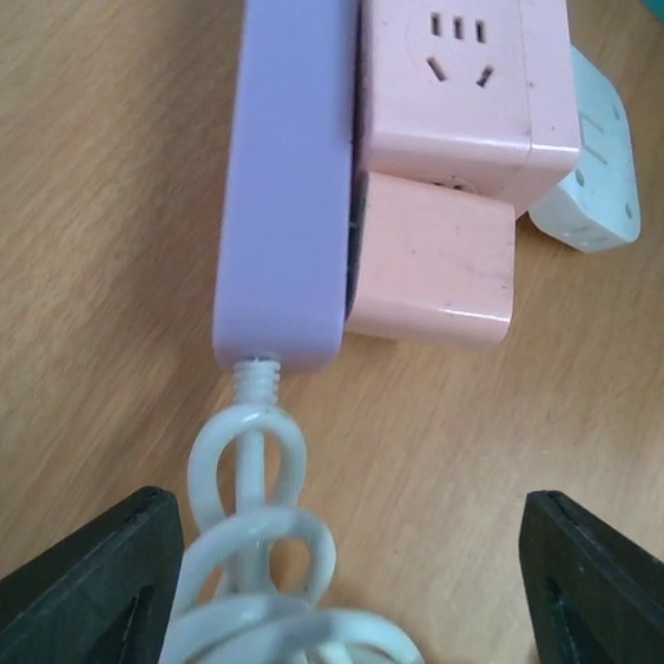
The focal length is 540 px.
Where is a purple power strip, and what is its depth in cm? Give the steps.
Position in the image: (280, 298)
Edges: (227, 181), (350, 187)
Apparent size = √((350 - 227)² + (187 - 181)²) = 123 px
True size ≈ 3.1 cm
Distance = focal length · true size / apparent size = 540 · 3.1 / 123 = 13.6 cm
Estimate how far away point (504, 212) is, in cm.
14.6
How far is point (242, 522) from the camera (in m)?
0.13
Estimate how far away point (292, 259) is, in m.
0.13
